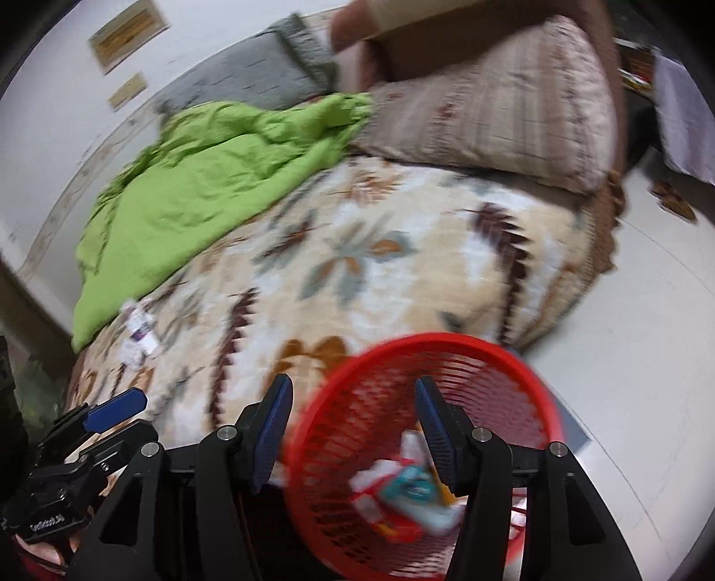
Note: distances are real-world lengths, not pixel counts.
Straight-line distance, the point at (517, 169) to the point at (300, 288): 33.8cm.
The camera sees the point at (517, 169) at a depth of 29.0cm.
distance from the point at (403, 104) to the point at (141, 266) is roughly 82.5cm
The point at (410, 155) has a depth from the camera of 46.6cm.
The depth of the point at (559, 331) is 56.6cm.
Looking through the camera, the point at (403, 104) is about 50.2cm away.
